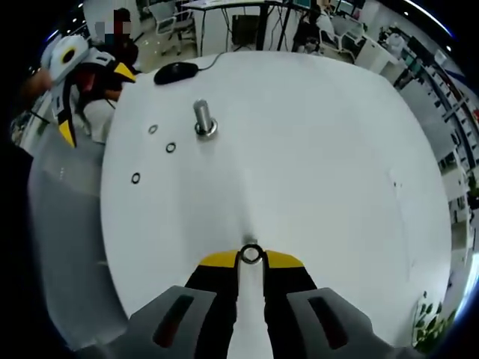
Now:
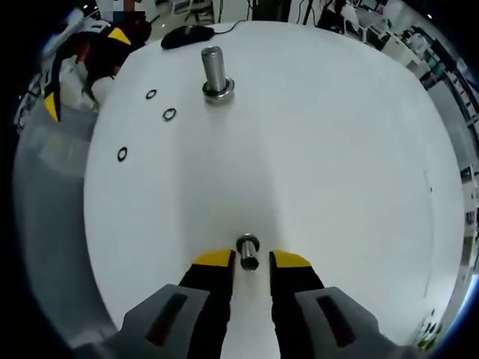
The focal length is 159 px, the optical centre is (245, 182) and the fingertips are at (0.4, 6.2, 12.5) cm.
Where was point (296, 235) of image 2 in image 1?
[282, 236]
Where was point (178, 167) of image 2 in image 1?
[181, 188]
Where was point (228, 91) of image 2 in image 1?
[214, 130]
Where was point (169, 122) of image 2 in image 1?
[171, 153]
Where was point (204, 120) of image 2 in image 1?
[198, 152]
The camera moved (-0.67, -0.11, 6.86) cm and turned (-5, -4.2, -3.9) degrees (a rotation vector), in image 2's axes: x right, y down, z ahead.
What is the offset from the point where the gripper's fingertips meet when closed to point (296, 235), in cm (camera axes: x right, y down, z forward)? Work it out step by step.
In image 1: (282, 236)
Lens distortion: too large to triangulate
Depth ≈ 13.4 cm
Right of the camera ≈ 4.7 cm
Down from the camera ≈ 4.8 cm
Offset = (right, down, depth) − fingertips = (4.7, 4.8, 13.4) − (0.4, 6.2, 12.5) = (4.3, -1.4, 0.9) cm
Between the fingers? maybe
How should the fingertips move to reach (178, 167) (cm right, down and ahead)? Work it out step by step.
In image 1: (181, 188)
Lens distortion: small
With the camera's turn undone = (181, 188) rotated by (5, 4.2, 3.9) degrees = (194, 170)
Shift in x = 194 − 178 = 16 px
Pixels from centre = 194 − 245 = -51 px
Depth = (focal length × move right − pixels from centre × move ahead) / shift = (159 × (-0.67) − (-51) × 6.86) / 16 = (-106.53 − (-349.86)) / 16 = 243.33 / 16 = 15.2 cm
Right of the camera ≈ -6.9 cm
Down from the camera ≈ -1.6 cm
Offset = (right, down, depth) − fingertips = (-6.9, -1.6, 15.2) − (0.4, 6.2, 12.5) = (-7.3, -7.8, 2.7) cm
Between the fingers? no
